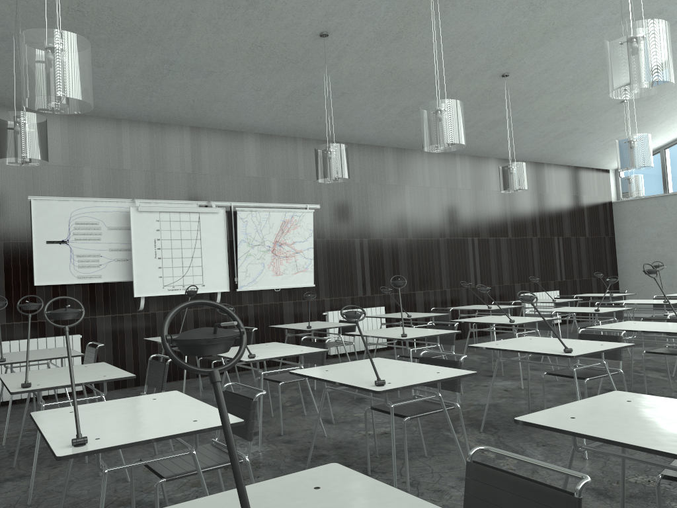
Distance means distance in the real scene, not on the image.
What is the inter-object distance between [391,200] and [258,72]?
11.0 feet

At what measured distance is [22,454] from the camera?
14.5ft

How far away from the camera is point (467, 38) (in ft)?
23.4

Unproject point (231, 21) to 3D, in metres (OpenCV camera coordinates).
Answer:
(-1.09, -2.37, 5.97)

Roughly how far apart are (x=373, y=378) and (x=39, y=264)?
4.82m

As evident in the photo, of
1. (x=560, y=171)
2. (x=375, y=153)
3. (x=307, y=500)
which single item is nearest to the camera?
(x=307, y=500)

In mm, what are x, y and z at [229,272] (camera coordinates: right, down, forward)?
(-1449, 241, 7764)

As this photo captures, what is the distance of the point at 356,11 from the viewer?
6236 millimetres

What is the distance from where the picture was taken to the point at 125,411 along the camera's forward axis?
106 inches

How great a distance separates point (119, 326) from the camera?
22.8 feet

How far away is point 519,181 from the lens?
781cm

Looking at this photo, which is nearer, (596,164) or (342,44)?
(342,44)

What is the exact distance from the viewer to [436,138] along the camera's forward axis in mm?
4782

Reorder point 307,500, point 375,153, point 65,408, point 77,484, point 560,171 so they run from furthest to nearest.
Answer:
point 560,171
point 375,153
point 77,484
point 65,408
point 307,500

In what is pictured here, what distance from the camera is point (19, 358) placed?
16.2ft

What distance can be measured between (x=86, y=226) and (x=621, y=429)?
6217 millimetres

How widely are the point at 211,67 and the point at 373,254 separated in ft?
12.6

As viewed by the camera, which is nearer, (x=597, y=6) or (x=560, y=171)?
(x=597, y=6)

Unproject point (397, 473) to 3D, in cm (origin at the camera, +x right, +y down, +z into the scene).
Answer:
(36, 135, 361)

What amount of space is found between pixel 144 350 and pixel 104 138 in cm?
259

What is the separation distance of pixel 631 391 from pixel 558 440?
6.05ft

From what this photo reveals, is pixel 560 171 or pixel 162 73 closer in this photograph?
pixel 162 73

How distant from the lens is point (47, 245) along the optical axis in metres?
6.53
